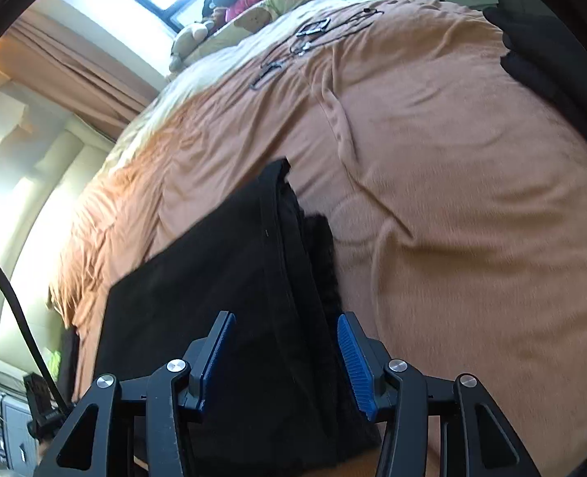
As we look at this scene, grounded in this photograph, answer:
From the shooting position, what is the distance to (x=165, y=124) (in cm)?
75.0

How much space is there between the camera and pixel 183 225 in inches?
14.93

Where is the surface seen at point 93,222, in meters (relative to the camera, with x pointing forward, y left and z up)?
(0.748, 0.742, 0.072)

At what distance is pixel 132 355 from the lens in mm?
260

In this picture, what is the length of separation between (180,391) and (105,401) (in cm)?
2.5

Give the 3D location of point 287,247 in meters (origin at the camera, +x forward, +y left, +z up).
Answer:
(0.171, 0.004, -0.006)

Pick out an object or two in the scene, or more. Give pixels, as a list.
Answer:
- pants (250, 295)

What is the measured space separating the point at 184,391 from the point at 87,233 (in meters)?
0.981

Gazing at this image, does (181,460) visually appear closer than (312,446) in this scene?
Yes

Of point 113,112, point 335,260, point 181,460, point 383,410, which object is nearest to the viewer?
point 181,460

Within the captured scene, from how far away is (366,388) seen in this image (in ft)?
0.227

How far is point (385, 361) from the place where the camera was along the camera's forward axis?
7.6 centimetres

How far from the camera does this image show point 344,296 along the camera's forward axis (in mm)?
178

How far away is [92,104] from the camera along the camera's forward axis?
0.877 m

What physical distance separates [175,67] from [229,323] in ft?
4.383

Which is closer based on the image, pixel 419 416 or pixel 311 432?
pixel 419 416

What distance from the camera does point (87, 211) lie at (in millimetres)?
766

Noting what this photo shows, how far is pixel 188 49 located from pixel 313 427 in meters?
1.395
